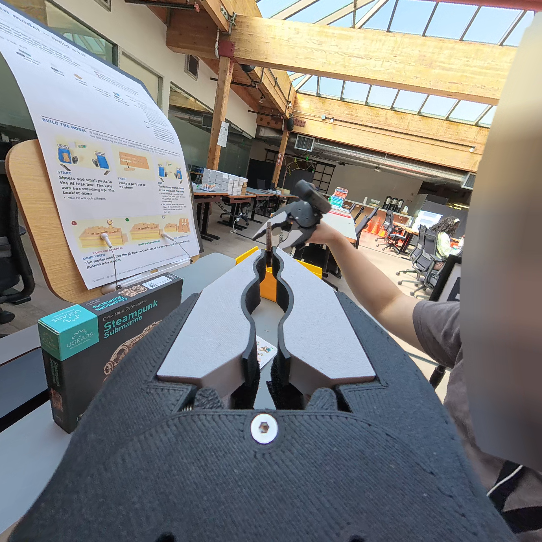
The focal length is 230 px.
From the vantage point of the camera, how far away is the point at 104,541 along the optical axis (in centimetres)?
3.7

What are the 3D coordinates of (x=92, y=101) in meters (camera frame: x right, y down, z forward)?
(-0.290, -0.276, 0.369)

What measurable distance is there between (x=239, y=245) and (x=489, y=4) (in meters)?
4.432

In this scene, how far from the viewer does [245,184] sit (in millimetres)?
3839

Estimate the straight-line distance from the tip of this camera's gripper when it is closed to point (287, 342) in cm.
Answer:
8.7

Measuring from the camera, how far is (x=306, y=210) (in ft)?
1.693

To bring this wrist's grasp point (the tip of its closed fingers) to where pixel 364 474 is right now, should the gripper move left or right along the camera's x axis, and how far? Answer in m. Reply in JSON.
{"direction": "right", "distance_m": 0.019}

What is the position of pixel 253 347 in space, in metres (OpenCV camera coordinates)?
(-0.006, 0.025, 0.074)

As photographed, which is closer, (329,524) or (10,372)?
(329,524)

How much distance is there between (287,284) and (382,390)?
0.174ft

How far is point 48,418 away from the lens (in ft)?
1.029

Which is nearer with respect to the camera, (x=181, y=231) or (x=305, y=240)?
(x=305, y=240)

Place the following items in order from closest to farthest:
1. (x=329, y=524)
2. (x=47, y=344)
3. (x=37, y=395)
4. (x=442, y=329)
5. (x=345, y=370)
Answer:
(x=329, y=524)
(x=345, y=370)
(x=47, y=344)
(x=37, y=395)
(x=442, y=329)

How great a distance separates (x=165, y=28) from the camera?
4127 millimetres

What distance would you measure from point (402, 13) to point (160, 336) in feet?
20.594

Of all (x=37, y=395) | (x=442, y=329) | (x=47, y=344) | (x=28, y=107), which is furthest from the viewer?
(x=442, y=329)

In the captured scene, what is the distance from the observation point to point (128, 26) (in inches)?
140.43

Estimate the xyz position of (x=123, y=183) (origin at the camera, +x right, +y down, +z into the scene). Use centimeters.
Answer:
(-26.4, -15.6, 40.7)

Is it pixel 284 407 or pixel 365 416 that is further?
pixel 284 407

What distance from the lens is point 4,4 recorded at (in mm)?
326

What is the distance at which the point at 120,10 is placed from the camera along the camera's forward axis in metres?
3.400

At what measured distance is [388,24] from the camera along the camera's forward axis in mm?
4091

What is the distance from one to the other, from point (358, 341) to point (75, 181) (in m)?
0.443

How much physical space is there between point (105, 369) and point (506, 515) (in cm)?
52.7

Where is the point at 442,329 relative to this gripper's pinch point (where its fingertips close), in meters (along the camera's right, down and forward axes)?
(0.313, 0.121, 0.262)

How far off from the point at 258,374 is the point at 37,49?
0.636 meters

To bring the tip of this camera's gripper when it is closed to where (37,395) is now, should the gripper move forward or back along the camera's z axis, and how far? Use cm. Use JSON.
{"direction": "forward", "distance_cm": 18.2}
